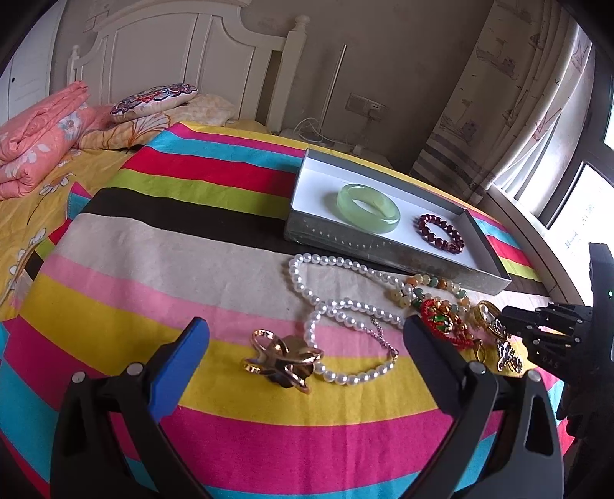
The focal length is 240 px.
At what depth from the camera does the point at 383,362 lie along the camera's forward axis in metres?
0.145

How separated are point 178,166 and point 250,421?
287 millimetres

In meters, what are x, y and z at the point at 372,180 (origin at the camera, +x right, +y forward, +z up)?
(0.099, 0.329, 0.106)

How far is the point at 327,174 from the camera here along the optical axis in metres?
0.324

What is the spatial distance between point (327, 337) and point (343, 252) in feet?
0.272

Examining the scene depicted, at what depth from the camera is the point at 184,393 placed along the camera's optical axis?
9.9 centimetres

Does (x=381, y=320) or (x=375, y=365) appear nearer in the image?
(x=375, y=365)

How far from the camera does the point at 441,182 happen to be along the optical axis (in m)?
0.771

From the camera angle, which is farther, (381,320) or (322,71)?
(322,71)

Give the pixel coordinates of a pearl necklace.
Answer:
[345, 307]

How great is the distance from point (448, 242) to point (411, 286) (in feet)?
0.489

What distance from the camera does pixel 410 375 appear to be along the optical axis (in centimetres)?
14.1

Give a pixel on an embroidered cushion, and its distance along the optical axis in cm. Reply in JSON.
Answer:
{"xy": [154, 100], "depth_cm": 56.2}

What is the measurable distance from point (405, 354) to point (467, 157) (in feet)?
2.857

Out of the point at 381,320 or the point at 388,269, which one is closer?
the point at 381,320

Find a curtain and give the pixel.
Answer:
[499, 108]

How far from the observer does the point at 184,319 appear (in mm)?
131

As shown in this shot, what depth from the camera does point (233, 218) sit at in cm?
21.1

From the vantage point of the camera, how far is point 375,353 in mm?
149

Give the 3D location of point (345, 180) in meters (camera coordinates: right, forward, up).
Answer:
(0.057, 0.326, 0.103)

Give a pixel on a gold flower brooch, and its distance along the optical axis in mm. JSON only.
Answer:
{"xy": [282, 363], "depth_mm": 120}
